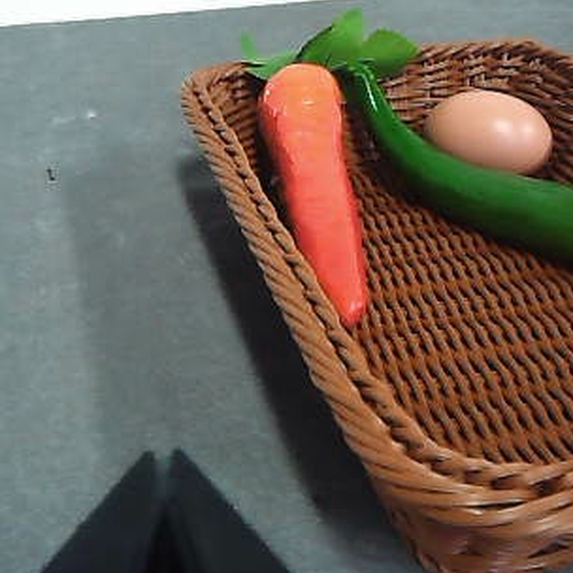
i need the depth for the red-orange carrot
Use m. 0.357 meters.
I'd like the distance from the camera to the basket. Use m. 0.192 meters.
The length of the pinkish egg is what? Use m. 0.059 meters.
What depth would a depth sensor at the camera report for the pinkish egg? Use m. 0.403 meters.
